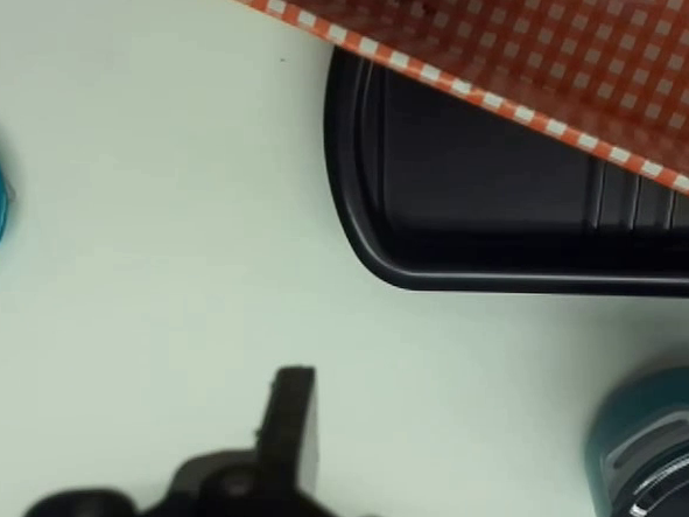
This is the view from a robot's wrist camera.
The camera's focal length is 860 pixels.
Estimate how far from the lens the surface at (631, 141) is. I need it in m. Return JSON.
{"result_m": 0.285}
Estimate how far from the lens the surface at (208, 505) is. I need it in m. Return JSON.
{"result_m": 0.111}
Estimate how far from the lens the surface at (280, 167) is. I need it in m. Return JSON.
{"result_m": 0.428}
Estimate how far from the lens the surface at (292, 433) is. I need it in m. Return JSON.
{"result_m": 0.130}
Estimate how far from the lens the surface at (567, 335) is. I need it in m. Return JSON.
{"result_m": 0.444}
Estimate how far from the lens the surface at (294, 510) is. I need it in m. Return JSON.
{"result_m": 0.108}
